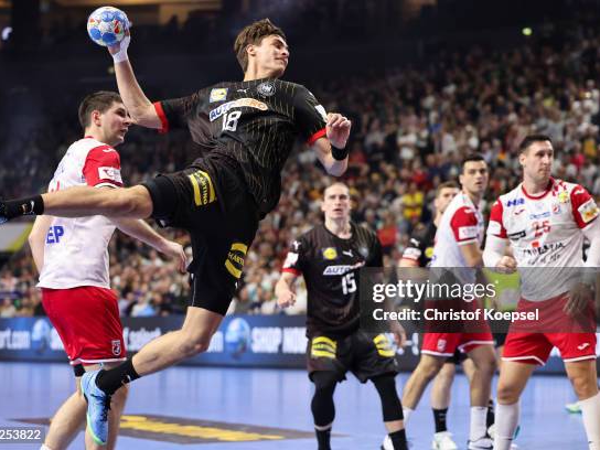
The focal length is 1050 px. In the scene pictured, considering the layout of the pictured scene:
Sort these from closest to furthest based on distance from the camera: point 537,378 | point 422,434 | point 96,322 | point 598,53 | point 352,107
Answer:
point 96,322
point 422,434
point 537,378
point 598,53
point 352,107

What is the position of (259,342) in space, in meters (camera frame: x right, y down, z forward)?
(-0.78, 2.28, 20.41)

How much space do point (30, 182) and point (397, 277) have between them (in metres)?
23.7

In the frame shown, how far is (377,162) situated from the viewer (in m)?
25.6

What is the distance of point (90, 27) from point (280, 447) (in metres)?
4.64

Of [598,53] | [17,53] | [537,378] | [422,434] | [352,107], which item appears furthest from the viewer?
[17,53]

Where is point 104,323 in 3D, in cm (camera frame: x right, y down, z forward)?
(-129, 65, 692)

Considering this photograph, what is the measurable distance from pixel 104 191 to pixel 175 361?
1.17 m

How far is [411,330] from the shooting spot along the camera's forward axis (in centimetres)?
1001

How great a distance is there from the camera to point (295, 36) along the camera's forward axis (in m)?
32.4

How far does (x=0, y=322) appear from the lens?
2427 centimetres

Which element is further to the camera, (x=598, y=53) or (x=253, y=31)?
(x=598, y=53)

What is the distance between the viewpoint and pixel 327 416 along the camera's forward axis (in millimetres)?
8813

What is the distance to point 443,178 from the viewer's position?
73.8 ft

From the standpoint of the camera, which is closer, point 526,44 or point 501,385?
point 501,385

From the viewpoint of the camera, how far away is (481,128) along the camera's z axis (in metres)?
23.2

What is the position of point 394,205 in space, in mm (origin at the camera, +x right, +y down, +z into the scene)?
(2013, -412, 22424)

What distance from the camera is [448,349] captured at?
31.6ft

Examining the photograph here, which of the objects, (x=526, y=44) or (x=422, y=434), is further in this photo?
(x=526, y=44)

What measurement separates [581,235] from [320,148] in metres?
2.45

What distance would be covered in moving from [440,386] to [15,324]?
16183 mm

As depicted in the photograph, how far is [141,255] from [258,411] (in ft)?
45.5

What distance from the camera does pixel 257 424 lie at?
11375 millimetres
